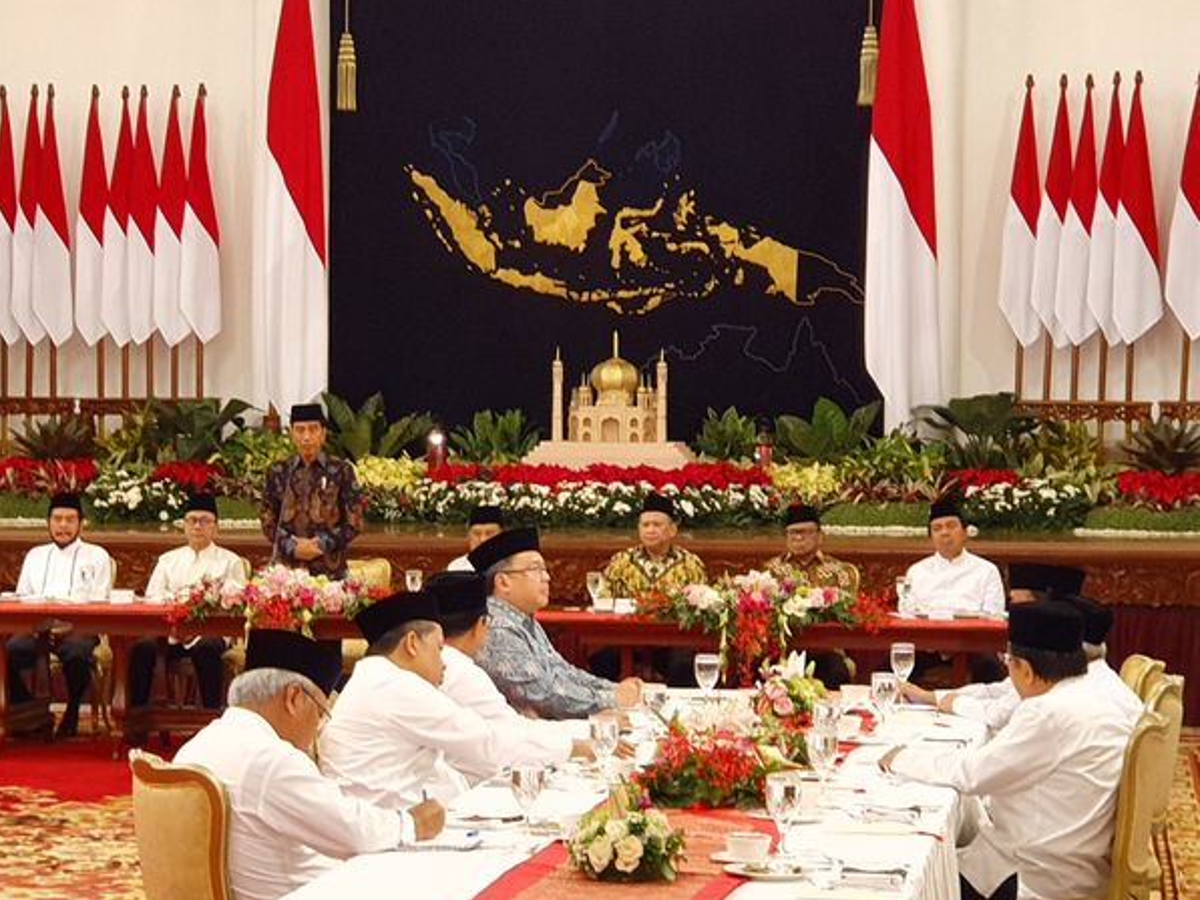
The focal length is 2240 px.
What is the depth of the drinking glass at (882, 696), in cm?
698.8
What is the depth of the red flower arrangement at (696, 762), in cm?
557.8
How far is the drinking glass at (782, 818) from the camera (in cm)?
474.2
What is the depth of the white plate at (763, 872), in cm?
473.4
